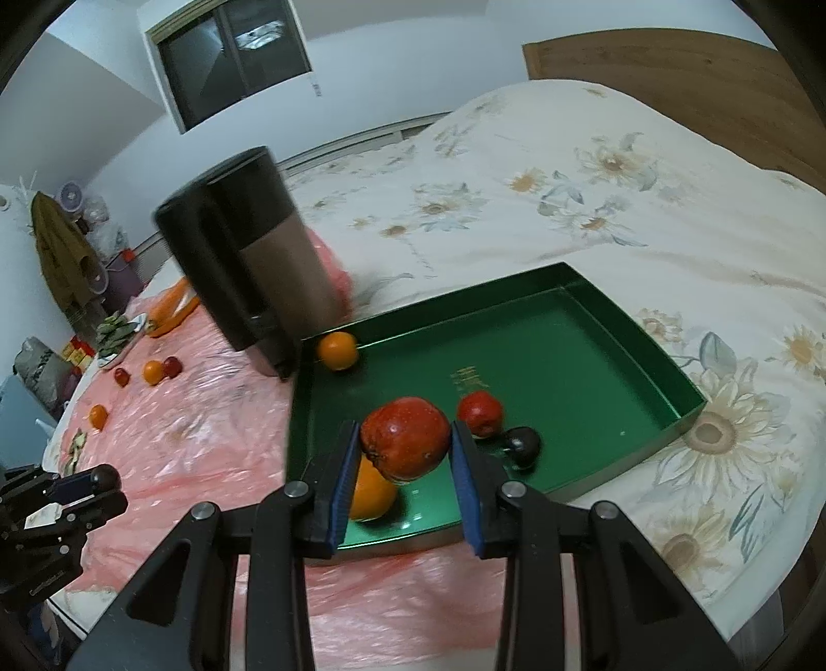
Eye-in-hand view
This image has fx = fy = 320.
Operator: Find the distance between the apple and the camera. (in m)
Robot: 0.104 m
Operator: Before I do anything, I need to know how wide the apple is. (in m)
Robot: 0.032 m
